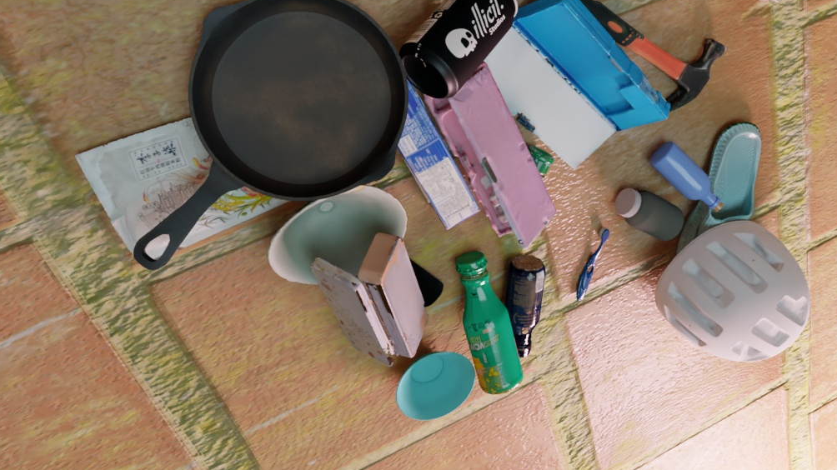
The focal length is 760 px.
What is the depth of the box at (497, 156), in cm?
96.7
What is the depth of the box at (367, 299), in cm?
99.9
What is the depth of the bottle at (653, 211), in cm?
117.3
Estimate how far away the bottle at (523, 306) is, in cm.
114.7
